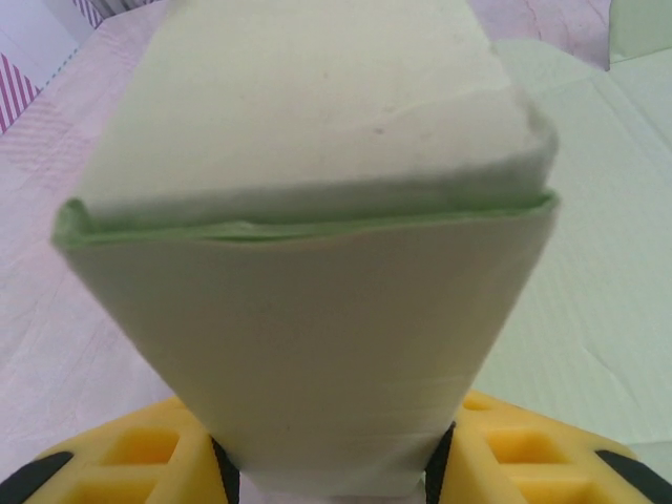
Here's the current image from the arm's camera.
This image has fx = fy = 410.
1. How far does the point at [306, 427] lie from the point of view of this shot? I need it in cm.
6.4
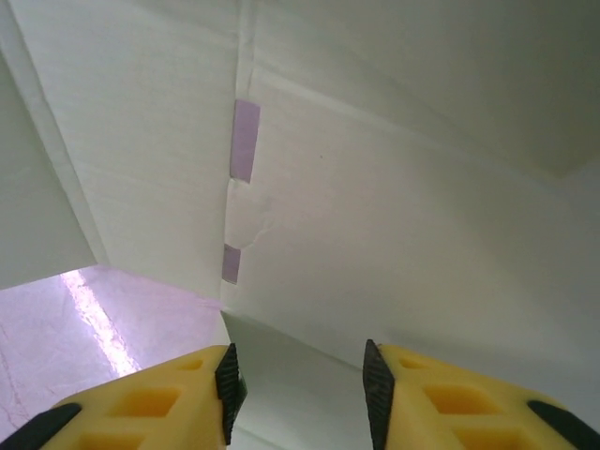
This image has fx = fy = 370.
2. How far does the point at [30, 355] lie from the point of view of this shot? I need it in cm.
13.7
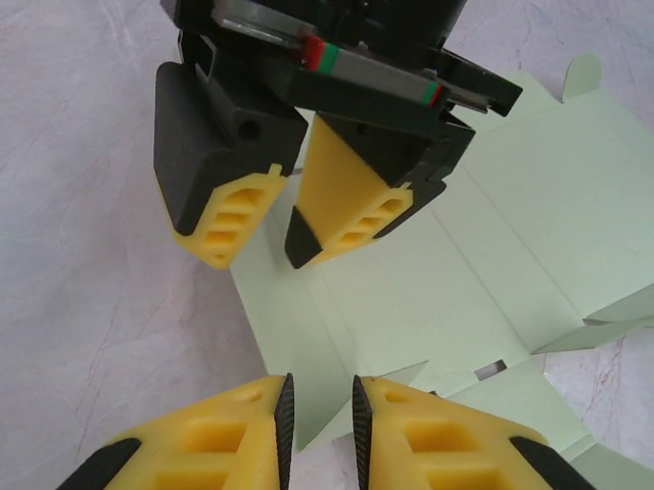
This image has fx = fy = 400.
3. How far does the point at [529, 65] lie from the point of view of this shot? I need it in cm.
34.2
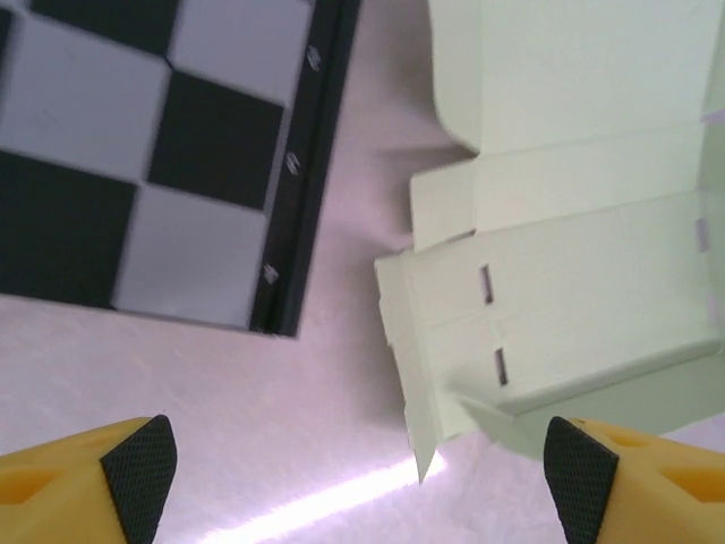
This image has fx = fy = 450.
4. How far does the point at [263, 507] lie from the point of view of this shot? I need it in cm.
19.3
